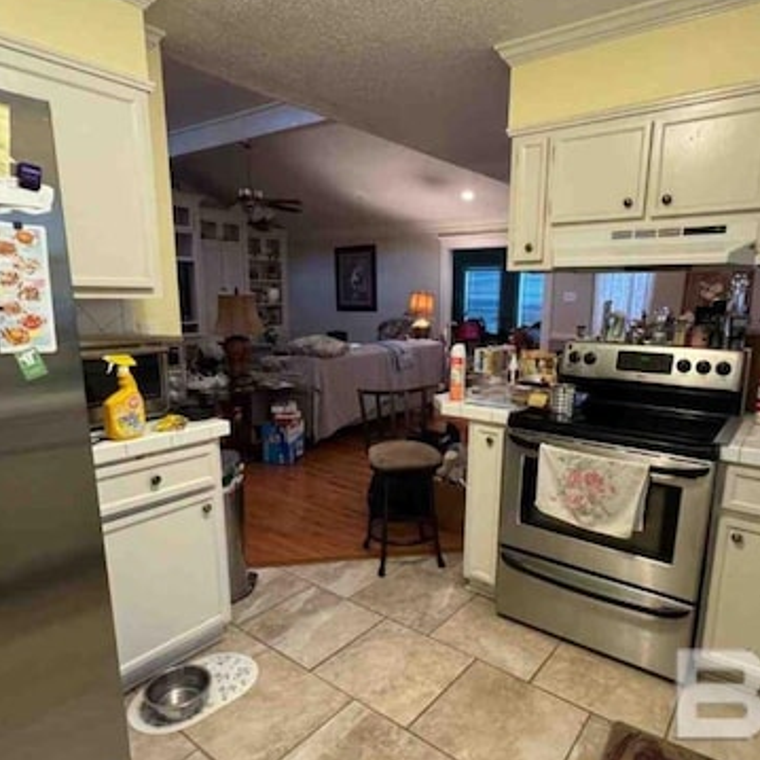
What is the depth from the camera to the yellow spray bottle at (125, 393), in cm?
176.7
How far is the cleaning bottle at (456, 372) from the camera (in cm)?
250.6
